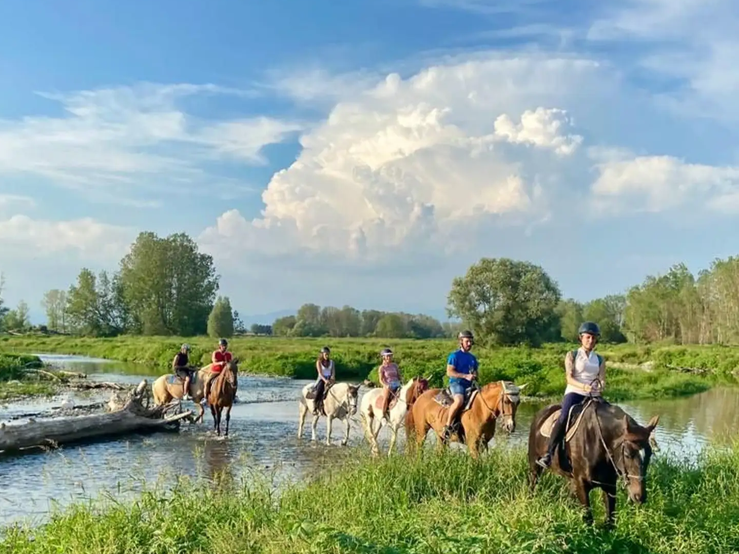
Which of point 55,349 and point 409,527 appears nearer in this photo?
point 409,527

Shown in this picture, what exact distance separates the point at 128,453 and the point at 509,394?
31.1ft

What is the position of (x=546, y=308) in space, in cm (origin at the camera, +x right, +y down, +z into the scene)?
(1701, 304, 6871)

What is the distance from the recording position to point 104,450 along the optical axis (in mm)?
17208

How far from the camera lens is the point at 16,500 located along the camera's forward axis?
39.7 ft

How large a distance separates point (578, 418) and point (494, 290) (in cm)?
6042

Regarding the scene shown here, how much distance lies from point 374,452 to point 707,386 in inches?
1277

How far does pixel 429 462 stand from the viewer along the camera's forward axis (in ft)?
35.3

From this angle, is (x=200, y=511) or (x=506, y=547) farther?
(x=200, y=511)

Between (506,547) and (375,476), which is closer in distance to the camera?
(506,547)

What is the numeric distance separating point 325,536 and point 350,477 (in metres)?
3.49

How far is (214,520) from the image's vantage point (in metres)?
8.10

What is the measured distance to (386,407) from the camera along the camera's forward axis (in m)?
16.8

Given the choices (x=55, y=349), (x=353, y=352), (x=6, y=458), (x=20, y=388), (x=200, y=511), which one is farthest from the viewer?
(x=55, y=349)

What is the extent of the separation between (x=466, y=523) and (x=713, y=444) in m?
9.23

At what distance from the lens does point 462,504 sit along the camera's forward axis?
8876mm

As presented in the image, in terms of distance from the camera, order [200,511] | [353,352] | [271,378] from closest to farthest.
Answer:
[200,511] < [271,378] < [353,352]

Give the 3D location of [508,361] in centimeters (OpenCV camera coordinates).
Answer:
(731, 444, 3761)

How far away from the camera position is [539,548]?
7.17 metres

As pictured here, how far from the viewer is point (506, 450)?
12611mm

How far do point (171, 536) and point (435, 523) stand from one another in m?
2.81

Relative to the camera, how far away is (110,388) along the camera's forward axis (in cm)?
3124

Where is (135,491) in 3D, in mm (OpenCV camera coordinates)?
(-3856, 3529, 11834)
